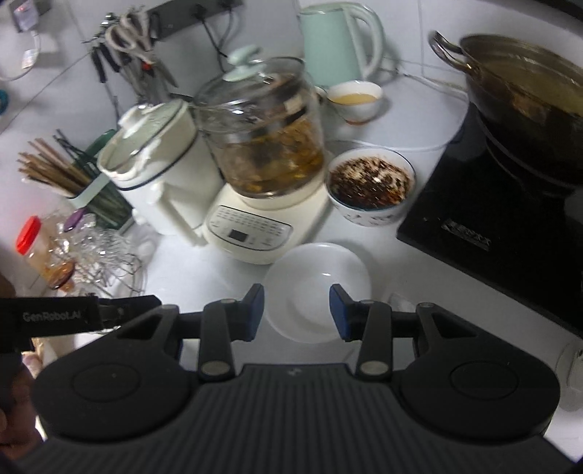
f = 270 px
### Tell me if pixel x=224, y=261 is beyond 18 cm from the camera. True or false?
true

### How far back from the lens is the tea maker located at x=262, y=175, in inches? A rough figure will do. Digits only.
13

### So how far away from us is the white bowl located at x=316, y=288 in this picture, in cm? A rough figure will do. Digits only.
33

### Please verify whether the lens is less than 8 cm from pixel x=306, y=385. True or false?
true

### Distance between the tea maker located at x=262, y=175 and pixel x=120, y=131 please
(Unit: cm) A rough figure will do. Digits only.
30

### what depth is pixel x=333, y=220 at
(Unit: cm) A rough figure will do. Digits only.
39

